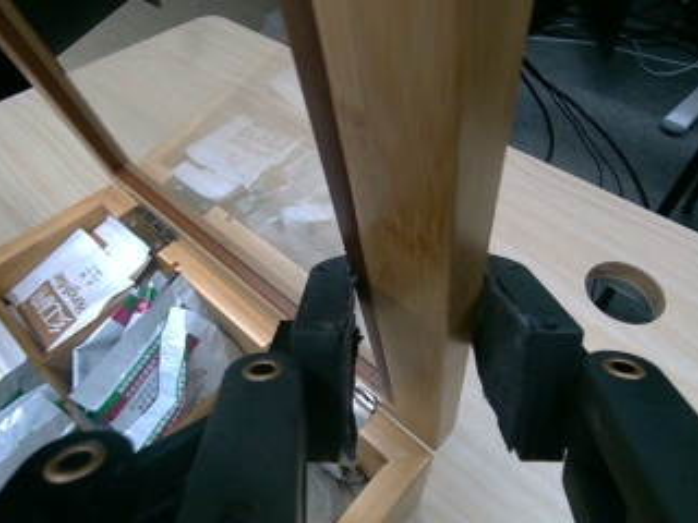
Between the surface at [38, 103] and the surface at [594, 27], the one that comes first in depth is the surface at [38, 103].
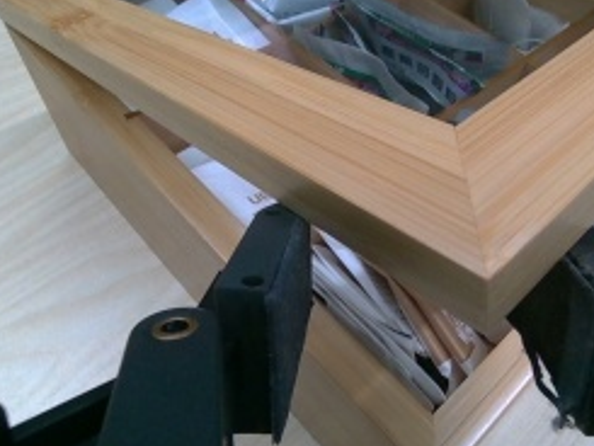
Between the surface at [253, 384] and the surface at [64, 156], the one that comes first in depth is the surface at [253, 384].
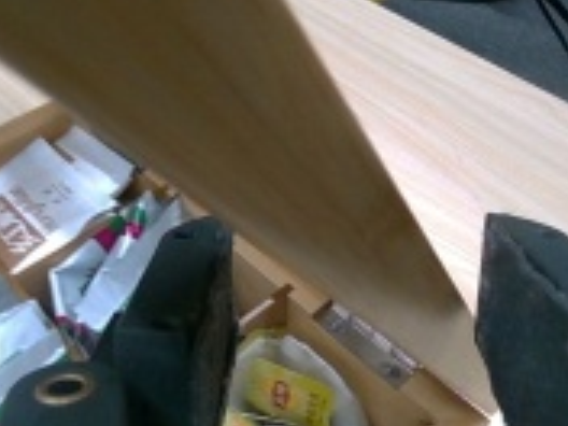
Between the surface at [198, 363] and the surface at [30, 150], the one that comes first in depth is the surface at [198, 363].
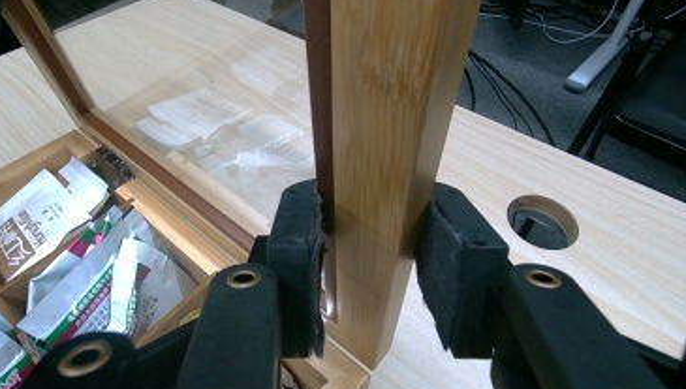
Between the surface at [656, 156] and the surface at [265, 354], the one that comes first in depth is the surface at [265, 354].
